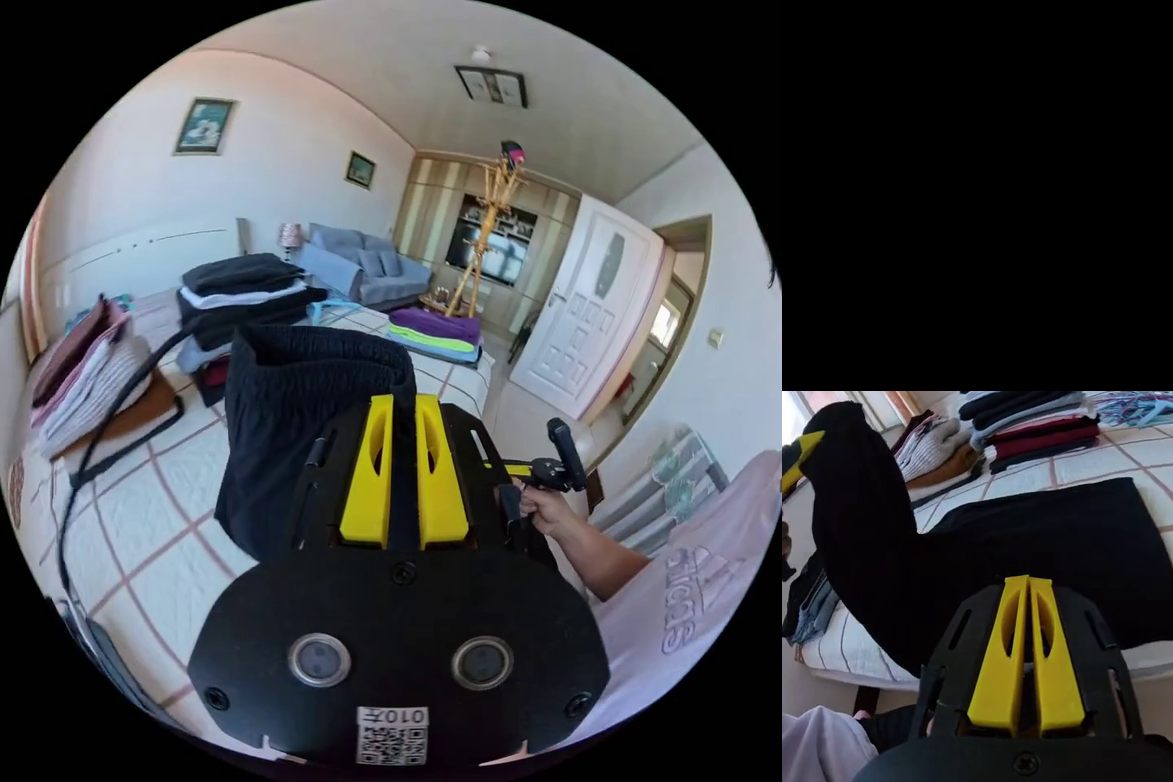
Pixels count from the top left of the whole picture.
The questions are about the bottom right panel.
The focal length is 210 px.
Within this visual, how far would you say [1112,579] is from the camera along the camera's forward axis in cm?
19.4

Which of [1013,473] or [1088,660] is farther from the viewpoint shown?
[1013,473]

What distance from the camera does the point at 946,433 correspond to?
0.63m

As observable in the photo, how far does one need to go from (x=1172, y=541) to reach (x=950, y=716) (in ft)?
0.94

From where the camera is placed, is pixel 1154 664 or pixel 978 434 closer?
pixel 1154 664

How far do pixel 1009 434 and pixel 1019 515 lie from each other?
1.182 ft

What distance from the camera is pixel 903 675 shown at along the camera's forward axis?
14.69 inches

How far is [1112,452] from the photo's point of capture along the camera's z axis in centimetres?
38.6

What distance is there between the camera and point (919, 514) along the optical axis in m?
0.72

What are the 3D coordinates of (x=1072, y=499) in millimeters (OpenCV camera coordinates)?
(144, -144, 298)

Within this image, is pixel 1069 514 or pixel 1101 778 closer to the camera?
pixel 1101 778

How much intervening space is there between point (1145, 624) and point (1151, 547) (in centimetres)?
9.5

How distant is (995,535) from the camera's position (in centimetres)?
32.8

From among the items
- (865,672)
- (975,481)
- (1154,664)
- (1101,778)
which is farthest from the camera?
(975,481)

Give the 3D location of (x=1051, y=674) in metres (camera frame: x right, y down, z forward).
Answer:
(0.025, 0.030, 0.065)

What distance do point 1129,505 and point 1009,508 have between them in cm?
20.7

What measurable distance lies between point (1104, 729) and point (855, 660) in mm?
549

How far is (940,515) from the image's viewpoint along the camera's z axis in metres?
0.59

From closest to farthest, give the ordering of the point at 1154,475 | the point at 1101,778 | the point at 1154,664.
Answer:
the point at 1101,778, the point at 1154,664, the point at 1154,475

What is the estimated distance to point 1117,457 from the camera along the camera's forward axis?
1.178 feet

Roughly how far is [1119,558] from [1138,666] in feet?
0.45

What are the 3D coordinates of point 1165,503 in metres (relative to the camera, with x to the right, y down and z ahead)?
(0.264, -0.134, 0.213)

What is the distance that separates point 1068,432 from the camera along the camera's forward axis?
17.57 inches
